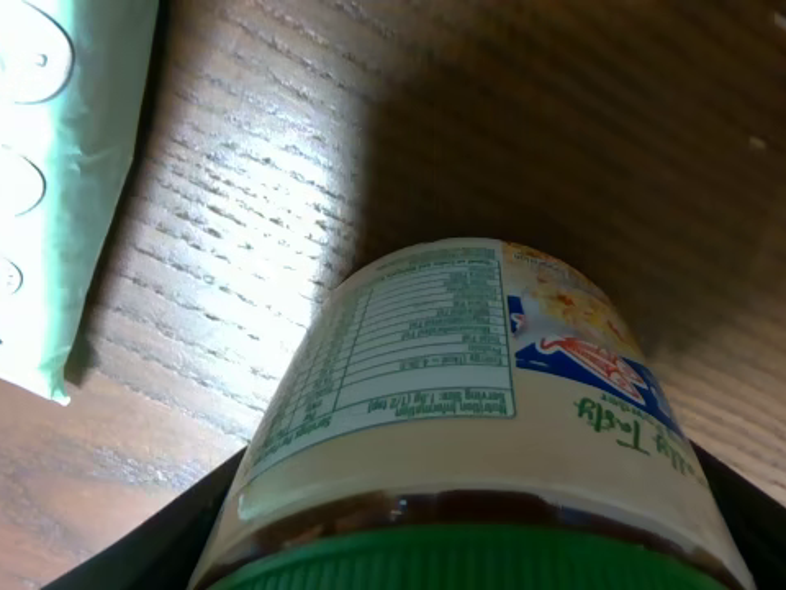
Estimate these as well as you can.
Q: Which way must the camera pan, right or left, for the green glove pack at pixel (43, 59) to leave the frame without ever passing the middle?
A: right
Q: If a robot misplaced the green glove pack at pixel (43, 59) onto the green-lidded jar at pixel (469, 459)'s location, which direction in the image fixes it, right or left?
A: left
